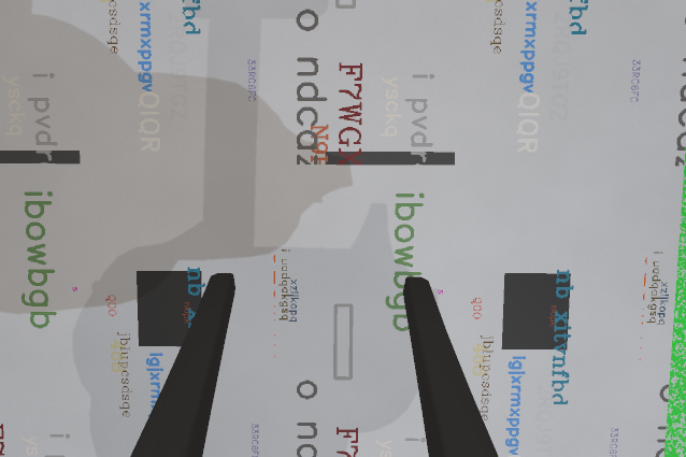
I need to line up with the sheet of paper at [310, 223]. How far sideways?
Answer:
For the sheet of paper: 0.4 cm to the left.
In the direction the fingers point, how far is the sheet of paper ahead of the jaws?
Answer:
Something like 4.2 cm.
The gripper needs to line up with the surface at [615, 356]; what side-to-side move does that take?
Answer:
It's 11.2 cm to the right.
